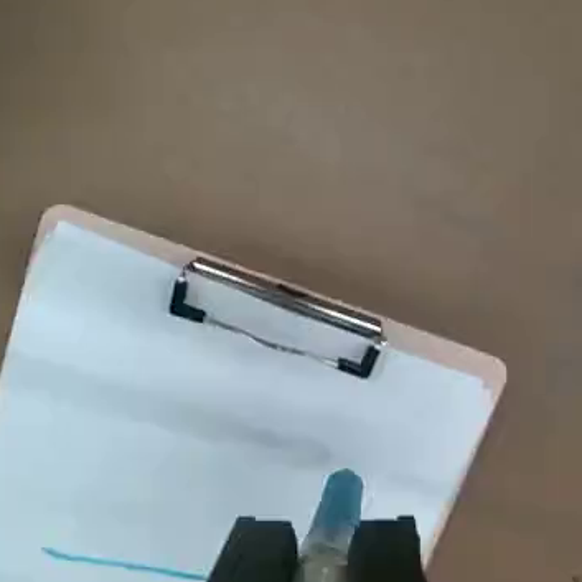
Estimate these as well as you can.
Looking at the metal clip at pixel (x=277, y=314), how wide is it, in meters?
0.028m.
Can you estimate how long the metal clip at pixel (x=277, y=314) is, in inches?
3.9in.
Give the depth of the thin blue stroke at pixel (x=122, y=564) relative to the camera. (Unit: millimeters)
309mm.
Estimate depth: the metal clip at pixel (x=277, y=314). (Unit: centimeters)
28.8cm.
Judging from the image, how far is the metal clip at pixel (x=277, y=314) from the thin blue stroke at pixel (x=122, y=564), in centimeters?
14.6cm.
